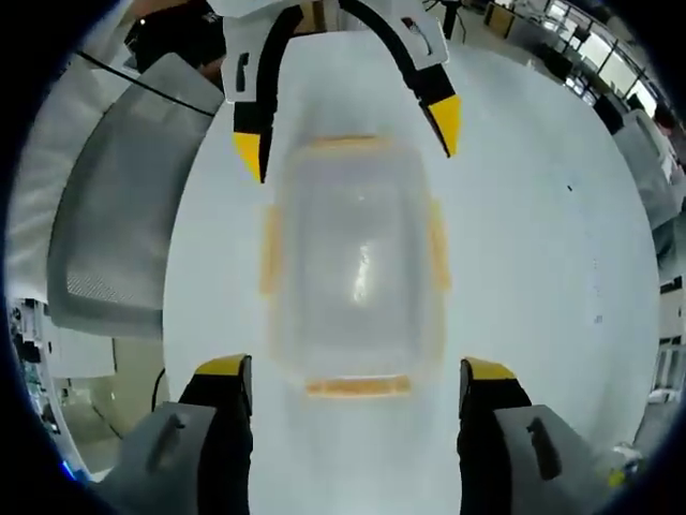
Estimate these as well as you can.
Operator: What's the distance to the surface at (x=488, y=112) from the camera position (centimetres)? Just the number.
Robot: 25.9
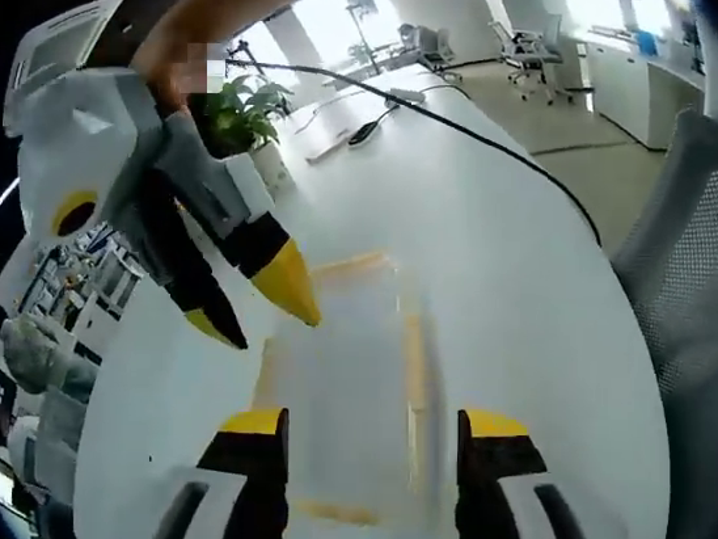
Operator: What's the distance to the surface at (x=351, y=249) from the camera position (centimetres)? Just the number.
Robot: 35.2
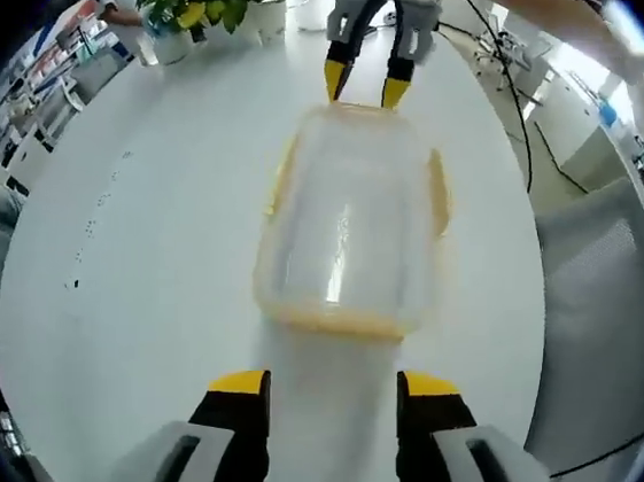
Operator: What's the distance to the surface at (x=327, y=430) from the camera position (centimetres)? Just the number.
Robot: 15.2
